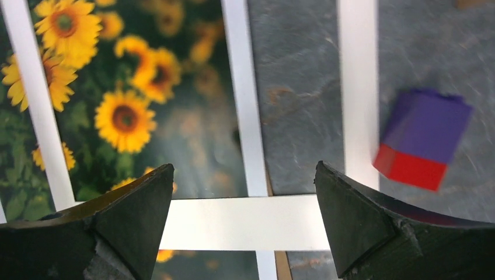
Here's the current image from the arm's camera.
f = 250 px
Q1. Would the hand remain short of the pane seen at x=24, y=189 following a 2.5 inches forward move along its axis?
A1. No.

Q2. How far must the arm move sideways so the gripper is aligned with the pane seen at x=24, y=189? I need it in inches. No need to be exact.
A2. 9 inches left.

